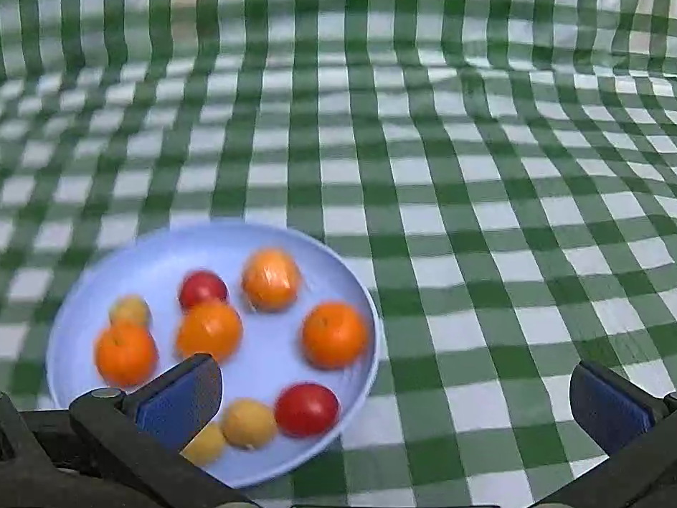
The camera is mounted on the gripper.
Planning a pinch grasp on the tangerine seen at <335, 335>: how wide is it? The tangerine seen at <335, 335> measures 3.8 centimetres across.
How much distance separates the camera from the green checked cloth? The green checked cloth has a depth from the camera of 64.7 centimetres.
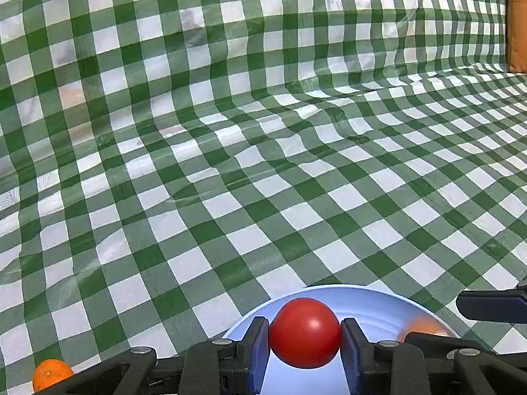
Planning a pinch grasp on the red tomato: how wide is it? The red tomato measures 2.8 centimetres across.
How much distance separates the camera from the green checked cloth? The green checked cloth has a depth from the camera of 48.9 centimetres.
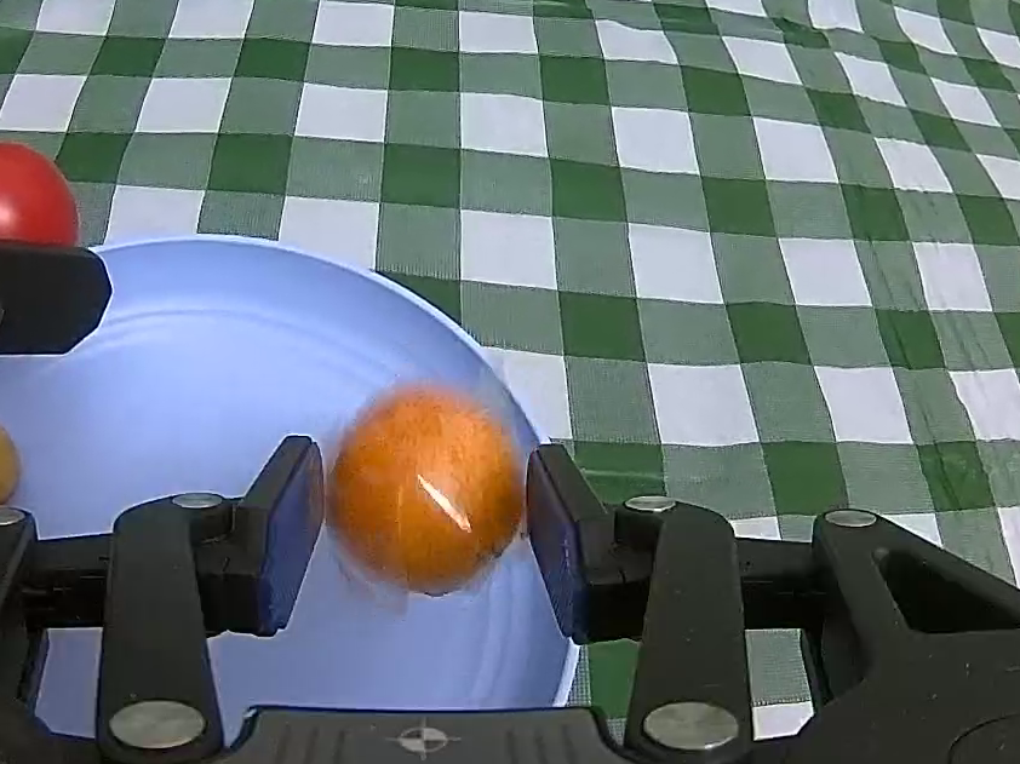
Planning a pinch grasp on the plastic-wrapped orange seen at <423, 495>: how wide is it? The plastic-wrapped orange seen at <423, 495> measures 2.9 centimetres across.
How much distance separates the camera from the plastic-wrapped orange seen at <423, 495>? The plastic-wrapped orange seen at <423, 495> has a depth from the camera of 12.7 centimetres.
